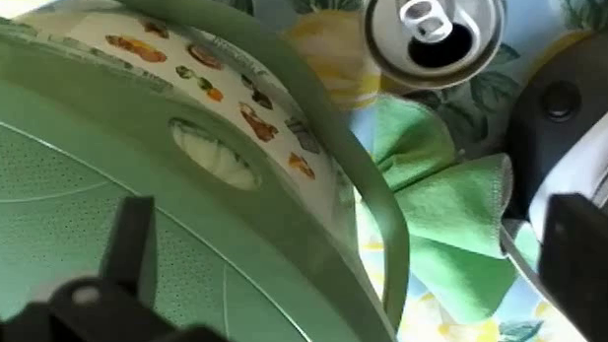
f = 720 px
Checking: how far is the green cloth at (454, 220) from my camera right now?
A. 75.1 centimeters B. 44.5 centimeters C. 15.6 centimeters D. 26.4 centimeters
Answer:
B
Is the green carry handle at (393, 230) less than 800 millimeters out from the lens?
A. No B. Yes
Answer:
B
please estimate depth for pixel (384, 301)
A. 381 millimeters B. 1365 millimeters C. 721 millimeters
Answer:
A
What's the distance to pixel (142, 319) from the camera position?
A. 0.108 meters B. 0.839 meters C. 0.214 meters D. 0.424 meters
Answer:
A
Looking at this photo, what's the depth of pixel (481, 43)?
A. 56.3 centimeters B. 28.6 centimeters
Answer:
B
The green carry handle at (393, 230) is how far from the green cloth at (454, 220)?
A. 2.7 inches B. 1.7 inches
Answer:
A
